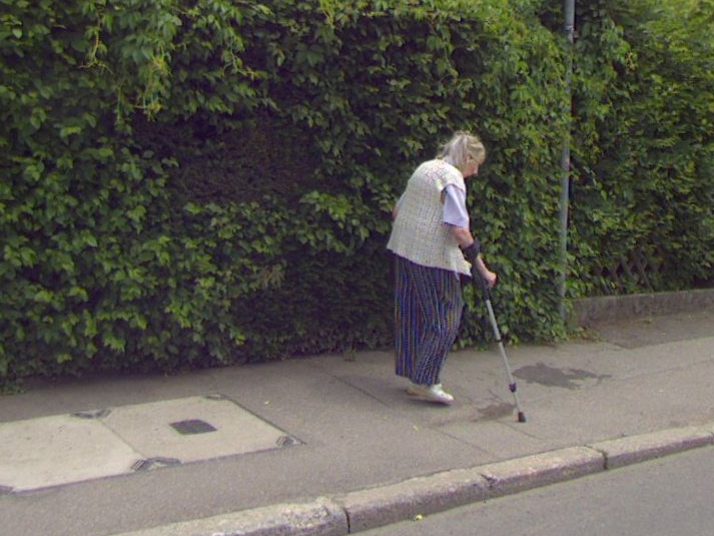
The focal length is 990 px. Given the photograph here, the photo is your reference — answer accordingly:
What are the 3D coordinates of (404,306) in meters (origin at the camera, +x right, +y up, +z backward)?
(0.26, -0.20, -5.90)

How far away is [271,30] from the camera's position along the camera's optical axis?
19.0 feet

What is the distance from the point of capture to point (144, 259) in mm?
5568

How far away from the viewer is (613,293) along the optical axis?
27.0 feet

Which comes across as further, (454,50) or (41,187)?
(454,50)

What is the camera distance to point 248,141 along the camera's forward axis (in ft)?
19.2

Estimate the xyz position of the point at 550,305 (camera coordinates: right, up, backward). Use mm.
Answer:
(1426, -252, -7659)

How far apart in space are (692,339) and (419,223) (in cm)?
299

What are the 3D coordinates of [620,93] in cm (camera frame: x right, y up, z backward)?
(209, 135, -807)

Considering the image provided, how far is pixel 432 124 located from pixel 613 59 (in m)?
2.15

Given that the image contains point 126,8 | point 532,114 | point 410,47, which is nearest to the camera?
point 126,8

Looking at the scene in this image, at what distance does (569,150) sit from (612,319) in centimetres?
133

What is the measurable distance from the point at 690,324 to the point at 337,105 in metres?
3.62

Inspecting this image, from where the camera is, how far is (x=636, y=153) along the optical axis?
27.7 feet

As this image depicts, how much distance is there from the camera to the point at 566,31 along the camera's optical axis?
7.67 m

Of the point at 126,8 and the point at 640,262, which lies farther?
the point at 640,262

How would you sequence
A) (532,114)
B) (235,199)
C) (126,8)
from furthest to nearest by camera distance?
(532,114) → (235,199) → (126,8)

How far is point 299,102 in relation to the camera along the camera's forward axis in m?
5.95

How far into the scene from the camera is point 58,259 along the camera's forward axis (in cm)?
524

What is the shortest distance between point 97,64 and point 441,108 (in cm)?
248

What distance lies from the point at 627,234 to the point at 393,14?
3.35 metres

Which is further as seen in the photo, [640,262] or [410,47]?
[640,262]

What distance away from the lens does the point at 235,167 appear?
230 inches
